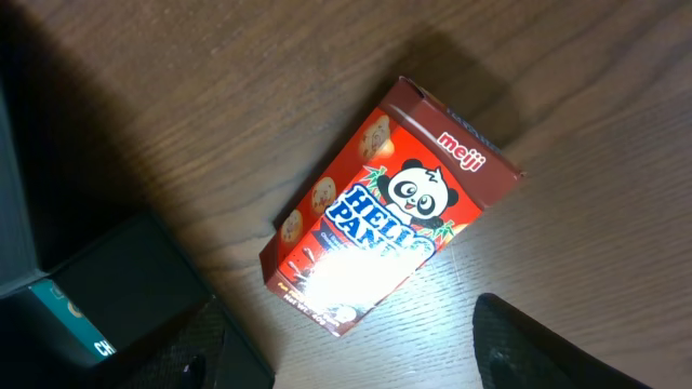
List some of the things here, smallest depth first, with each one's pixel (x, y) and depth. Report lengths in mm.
- red snack box: [414, 174], 167 mm
- black box: [131, 309], 207 mm

